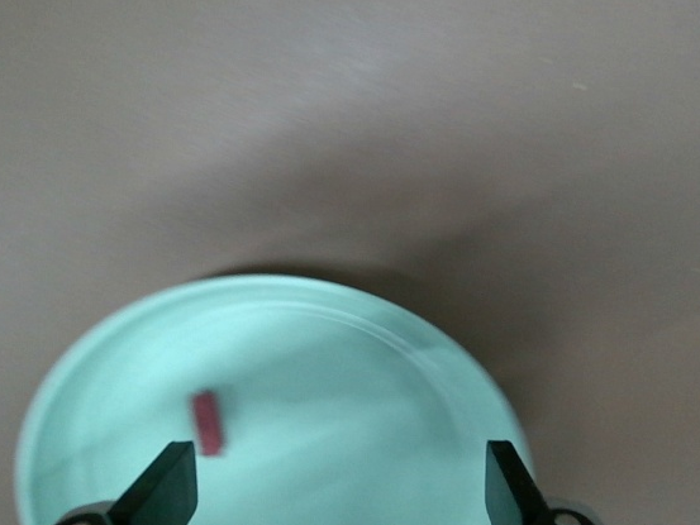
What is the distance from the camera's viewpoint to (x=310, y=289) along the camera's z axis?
168mm

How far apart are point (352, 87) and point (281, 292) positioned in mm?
78

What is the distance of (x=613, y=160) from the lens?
18.1cm

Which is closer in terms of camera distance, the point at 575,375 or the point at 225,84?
the point at 225,84

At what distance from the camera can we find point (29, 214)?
0.19m

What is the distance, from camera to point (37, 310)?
0.20m

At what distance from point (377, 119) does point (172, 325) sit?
10.8 cm

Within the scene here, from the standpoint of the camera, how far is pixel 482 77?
17.5cm

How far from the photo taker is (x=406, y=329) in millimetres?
174

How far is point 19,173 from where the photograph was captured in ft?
0.61

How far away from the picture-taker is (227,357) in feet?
0.65

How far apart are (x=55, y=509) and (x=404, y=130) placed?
0.20 m

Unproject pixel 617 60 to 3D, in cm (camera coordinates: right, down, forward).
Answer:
(9.7, -7.4, 17.3)

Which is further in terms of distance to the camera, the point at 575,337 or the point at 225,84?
the point at 575,337

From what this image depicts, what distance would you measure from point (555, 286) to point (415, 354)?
0.207 ft

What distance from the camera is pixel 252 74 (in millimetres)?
176

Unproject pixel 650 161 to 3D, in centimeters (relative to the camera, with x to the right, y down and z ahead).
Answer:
(11.5, -3.9, 18.1)

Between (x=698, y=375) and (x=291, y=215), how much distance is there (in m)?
0.18

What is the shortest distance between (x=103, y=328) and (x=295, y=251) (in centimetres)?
7.2

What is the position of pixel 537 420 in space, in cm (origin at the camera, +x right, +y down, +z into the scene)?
(8.2, 6.9, 20.8)

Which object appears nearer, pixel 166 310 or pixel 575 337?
pixel 166 310
